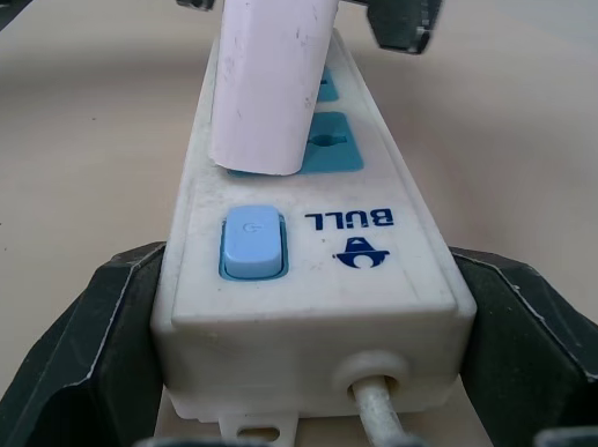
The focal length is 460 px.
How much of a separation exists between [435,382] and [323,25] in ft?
0.227

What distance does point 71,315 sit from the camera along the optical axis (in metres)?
0.067

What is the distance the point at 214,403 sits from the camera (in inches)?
3.41

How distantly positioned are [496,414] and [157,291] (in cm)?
5.9

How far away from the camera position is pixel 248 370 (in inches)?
3.22

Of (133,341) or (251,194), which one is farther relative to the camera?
(251,194)

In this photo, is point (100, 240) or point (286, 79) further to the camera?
point (100, 240)

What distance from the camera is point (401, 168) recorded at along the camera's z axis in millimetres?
111

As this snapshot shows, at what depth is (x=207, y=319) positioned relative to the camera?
0.246ft

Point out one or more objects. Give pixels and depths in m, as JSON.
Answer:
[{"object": "power strip", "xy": [307, 255], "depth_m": 0.087}]

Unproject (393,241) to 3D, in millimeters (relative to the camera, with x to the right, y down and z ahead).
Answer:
(18, 4, 90)

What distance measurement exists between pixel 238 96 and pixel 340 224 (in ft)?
0.108

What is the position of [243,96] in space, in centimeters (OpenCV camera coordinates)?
(-1.1, -2.6, 9.2)

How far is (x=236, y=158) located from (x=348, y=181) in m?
0.026

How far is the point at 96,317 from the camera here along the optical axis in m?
0.065

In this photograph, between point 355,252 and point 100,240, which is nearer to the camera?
point 355,252

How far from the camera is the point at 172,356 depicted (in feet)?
0.256

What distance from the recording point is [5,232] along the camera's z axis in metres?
0.143
